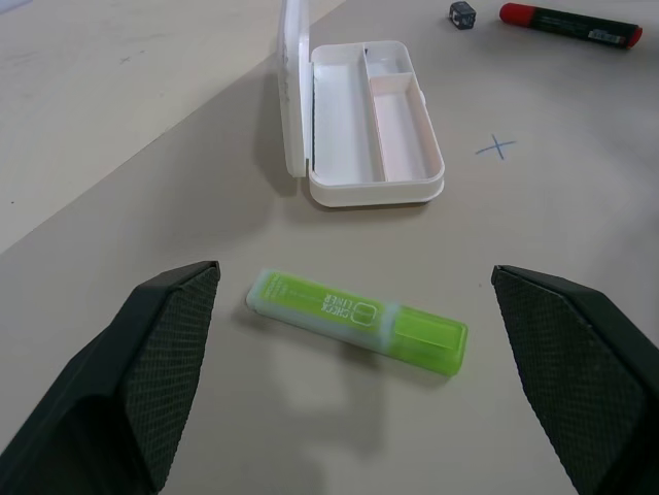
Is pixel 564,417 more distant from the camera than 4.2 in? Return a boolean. False
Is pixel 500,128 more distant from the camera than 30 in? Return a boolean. False
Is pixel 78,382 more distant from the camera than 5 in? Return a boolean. False
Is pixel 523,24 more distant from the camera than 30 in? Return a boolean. False
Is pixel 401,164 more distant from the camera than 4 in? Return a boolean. True
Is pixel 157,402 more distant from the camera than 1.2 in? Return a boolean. True
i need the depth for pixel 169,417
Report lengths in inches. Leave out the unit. 2.8
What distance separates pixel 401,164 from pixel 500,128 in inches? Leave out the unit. 3.4
